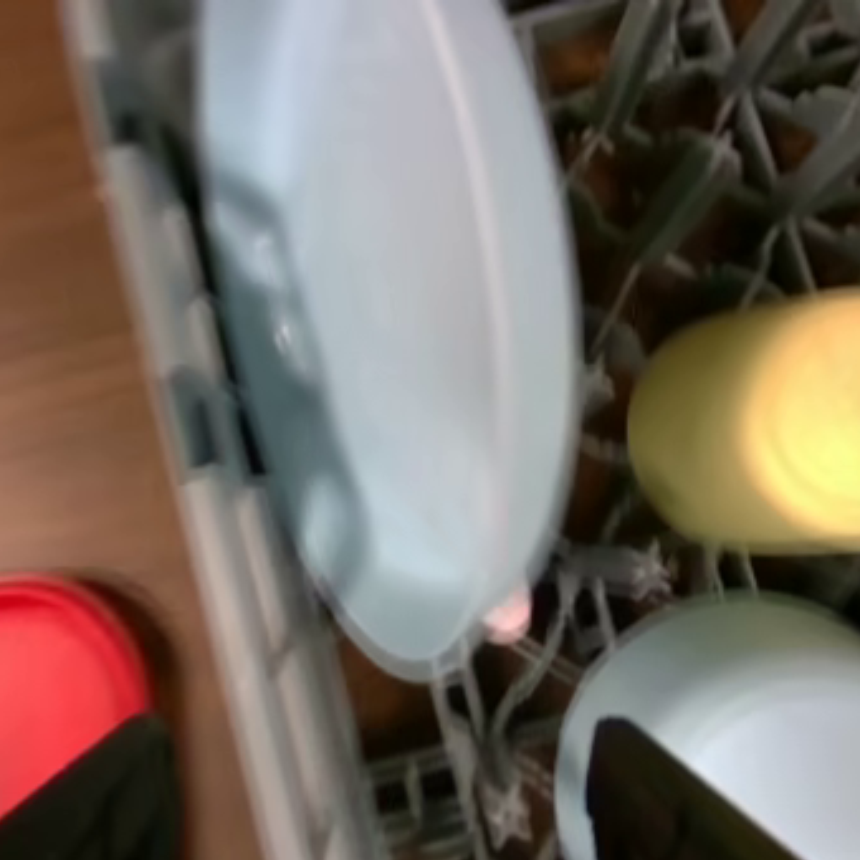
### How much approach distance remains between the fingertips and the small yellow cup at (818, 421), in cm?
10 cm.

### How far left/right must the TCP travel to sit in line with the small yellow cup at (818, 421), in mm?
Right: 97 mm.

